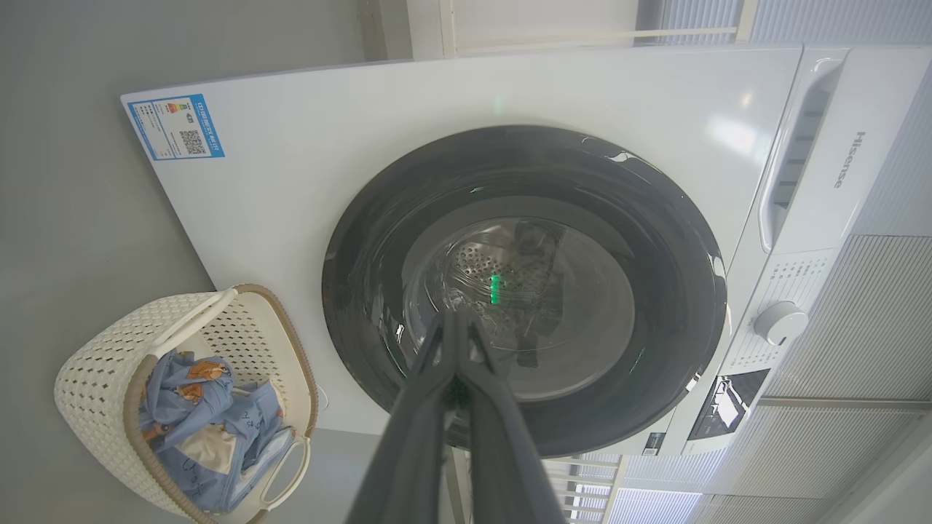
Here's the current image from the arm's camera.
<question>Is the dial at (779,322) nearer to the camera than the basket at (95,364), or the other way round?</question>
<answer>The basket.</answer>
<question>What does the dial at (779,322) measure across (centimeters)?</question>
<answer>5.0 cm.</answer>
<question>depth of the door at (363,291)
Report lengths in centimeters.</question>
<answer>42.8 cm.</answer>
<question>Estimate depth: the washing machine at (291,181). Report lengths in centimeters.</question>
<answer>39.6 cm.</answer>
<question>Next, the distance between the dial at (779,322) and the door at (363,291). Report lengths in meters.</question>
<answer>0.480 m.</answer>
